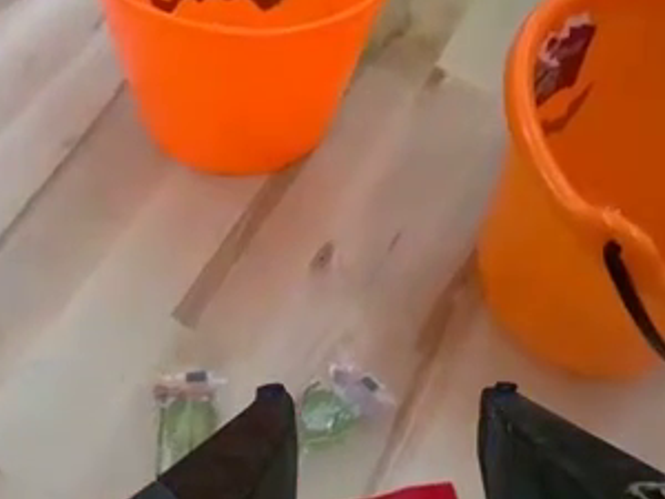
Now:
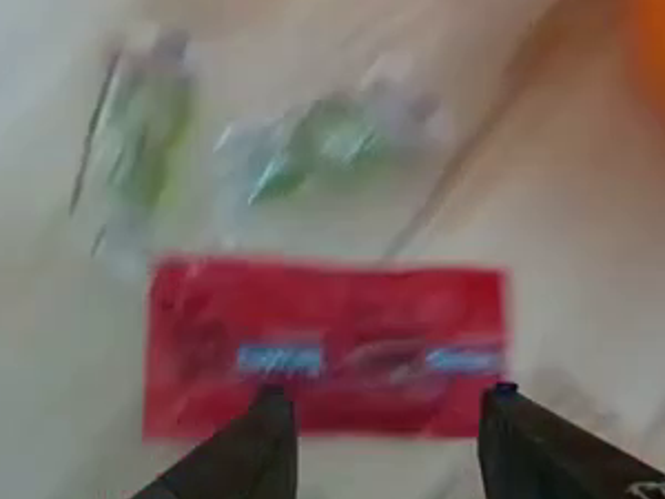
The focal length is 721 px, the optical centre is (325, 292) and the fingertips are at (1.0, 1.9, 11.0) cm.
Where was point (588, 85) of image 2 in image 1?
[473, 345]
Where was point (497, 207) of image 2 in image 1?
[432, 443]
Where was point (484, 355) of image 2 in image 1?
out of view
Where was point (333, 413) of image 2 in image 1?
out of view
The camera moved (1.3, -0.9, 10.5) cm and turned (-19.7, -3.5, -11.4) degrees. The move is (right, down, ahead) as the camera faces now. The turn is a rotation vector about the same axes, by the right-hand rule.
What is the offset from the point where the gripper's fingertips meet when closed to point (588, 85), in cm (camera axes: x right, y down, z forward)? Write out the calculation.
Same point in image 1: (473, 345)
Lens distortion: small
With the camera's turn undone = (473, 345) rotated by (19.7, 3.5, 11.4) degrees = (536, 127)
Shift in x = 536 - 588 = -52 px
Pixels from centre = 536 - 325 = 211 px
Depth = (focal length × move right - pixels from centre × move ahead) / shift = (721 × 1.3 - 211 × 10.5) / (-52) = (937.3 - 2215.5) / (-52) = -1278.2 / (-52) = 24.6 cm
Right of the camera = (x - centre x) × depth / focal length = (588 - 325) × 24.6 / 721 = 9.0 cm
Down from the camera = (y - centre y) × depth / focal length = (85 - 292) × 24.6 / 721 = -7.1 cm
From the fingertips = (right, down, depth) - fingertips = (9.0, -7.1, 24.6) - (1.0, 1.9, 11.0) = (8.0, -9.0, 13.6) cm
Between the fingers? no
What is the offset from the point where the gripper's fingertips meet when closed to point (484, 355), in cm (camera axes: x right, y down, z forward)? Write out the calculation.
Same point in image 1: out of view, so can't triangulate
Depth ≈ 22.6 cm
Right of the camera = (x - centre x) × depth / focal length = (484 - 325) × 22.6 / 721 = 5.0 cm
Down from the camera = (y - centre y) × depth / focal length = (355 - 292) × 22.6 / 721 = 2.0 cm
From the fingertips = (right, down, depth) - fingertips = (5.0, 2.0, 22.6) - (1.0, 1.9, 11.0) = (4.0, 0.1, 11.6) cm
Between the fingers? no
